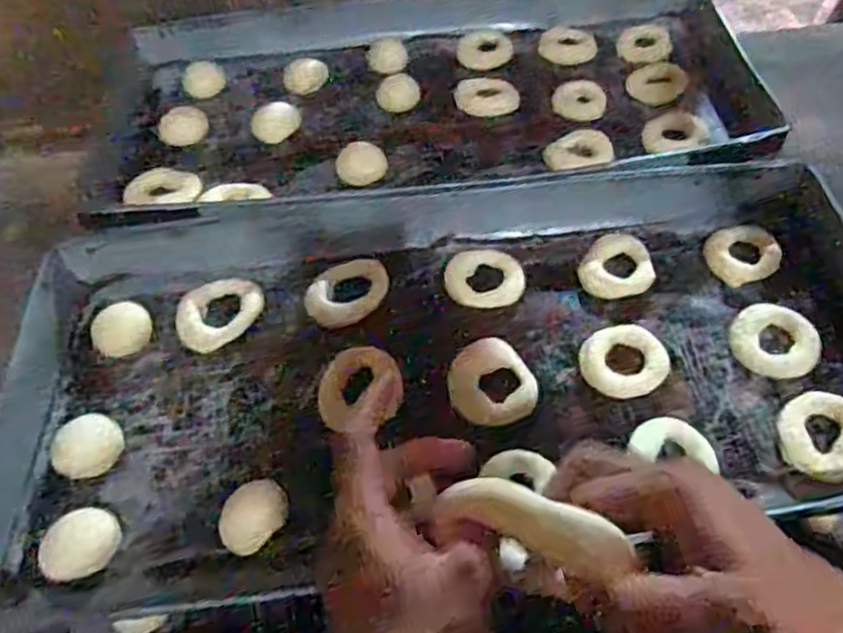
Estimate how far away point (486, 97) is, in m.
0.957
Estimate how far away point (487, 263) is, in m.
0.759
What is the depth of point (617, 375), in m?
0.688
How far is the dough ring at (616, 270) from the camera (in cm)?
77.4
